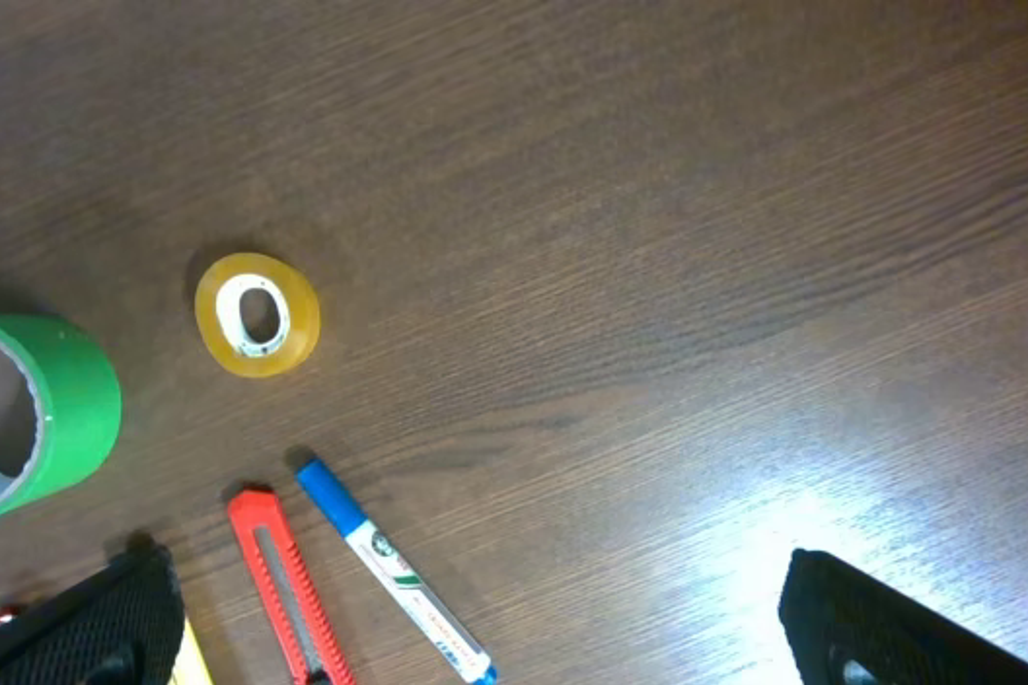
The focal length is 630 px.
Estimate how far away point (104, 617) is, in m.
0.075
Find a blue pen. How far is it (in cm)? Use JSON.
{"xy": [403, 584], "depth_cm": 30.1}
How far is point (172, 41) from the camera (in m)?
0.301
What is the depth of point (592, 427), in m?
0.310
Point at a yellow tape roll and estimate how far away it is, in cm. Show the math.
Position in the image: (244, 271)
Edge pixels: (257, 253), (257, 376)
Size in pixels = 376 − 253 = 123 px
Real size ≈ 5.6 cm
Depth = focal length × real size / size in pixels = 630 × 5.6 / 123 = 28.7 cm
